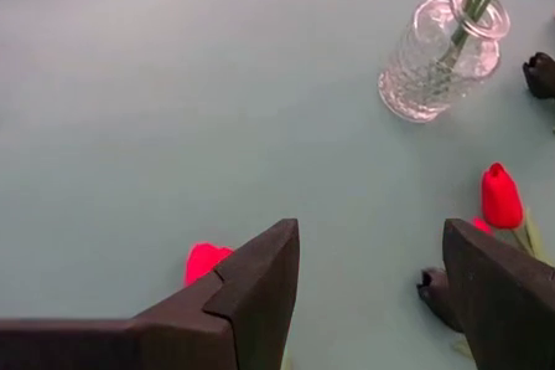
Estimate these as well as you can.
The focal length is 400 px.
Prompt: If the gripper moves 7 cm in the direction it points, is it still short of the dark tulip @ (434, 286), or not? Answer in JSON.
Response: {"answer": true}

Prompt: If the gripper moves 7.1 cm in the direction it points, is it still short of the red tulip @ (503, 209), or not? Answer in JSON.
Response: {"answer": true}

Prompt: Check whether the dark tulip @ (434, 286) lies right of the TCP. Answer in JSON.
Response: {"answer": true}

